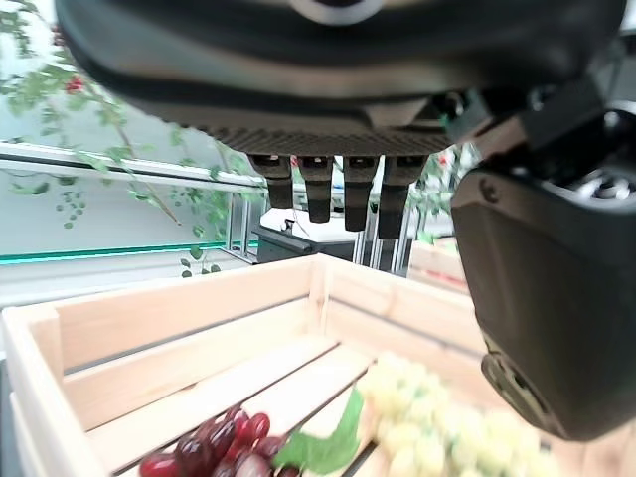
In this picture, how far from the camera is the spot at pixel [193, 307]? (Unit: metres) Roughly is fine. Just the number.
0.32
How far off is the spot at pixel [600, 423] from whoever took this picture? (Unit: metres) Roughly is fine. Just the number.
0.08
which one is more distant the spot at pixel [373, 320] or the spot at pixel [573, 413]
spot at pixel [373, 320]
